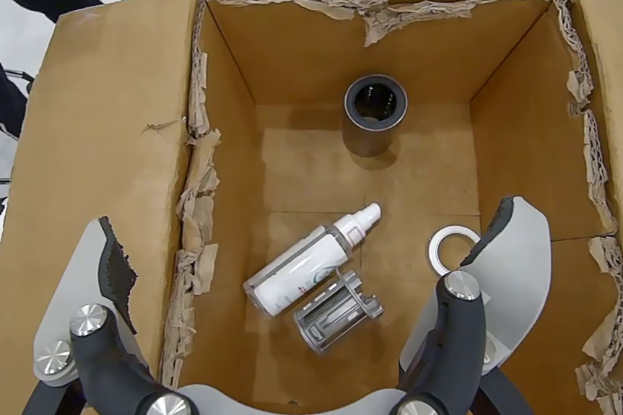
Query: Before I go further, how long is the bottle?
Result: 13.6 cm.
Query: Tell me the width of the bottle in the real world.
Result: 3.8 cm.
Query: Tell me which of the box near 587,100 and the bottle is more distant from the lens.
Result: The bottle.
